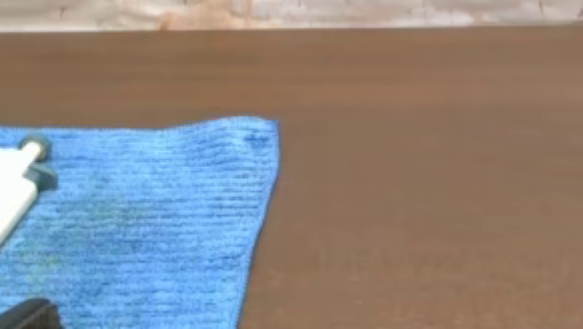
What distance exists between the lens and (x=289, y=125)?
18.32 inches

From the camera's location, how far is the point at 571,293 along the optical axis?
322mm

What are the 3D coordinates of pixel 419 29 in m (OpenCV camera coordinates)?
(0.120, -0.126, 0.592)

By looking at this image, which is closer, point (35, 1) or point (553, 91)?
point (553, 91)

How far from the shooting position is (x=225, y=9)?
60.4 centimetres

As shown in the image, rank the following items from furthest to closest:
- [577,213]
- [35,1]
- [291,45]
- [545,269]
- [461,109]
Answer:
[35,1], [291,45], [461,109], [577,213], [545,269]

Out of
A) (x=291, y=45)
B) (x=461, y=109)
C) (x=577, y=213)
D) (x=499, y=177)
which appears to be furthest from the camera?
(x=291, y=45)

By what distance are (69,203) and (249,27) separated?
27.2cm

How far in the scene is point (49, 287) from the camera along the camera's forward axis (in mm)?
348

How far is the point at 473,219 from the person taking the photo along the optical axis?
371mm

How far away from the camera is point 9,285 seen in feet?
1.15

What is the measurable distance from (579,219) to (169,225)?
9.26 inches

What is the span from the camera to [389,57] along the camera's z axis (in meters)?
0.55

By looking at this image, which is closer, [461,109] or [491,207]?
[491,207]

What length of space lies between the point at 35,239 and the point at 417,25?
380 millimetres

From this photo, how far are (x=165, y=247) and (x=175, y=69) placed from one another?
0.22 meters

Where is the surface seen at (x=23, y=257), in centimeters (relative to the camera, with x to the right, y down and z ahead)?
(-14.0, 4.8, 36.7)

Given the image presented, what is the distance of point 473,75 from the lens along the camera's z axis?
0.51m

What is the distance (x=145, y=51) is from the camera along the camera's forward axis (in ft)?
1.90

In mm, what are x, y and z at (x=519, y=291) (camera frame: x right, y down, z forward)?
(116, 64, 325)

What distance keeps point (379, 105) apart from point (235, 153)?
12.1cm

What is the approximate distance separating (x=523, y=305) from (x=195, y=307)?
16.1 centimetres

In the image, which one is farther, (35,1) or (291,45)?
(35,1)
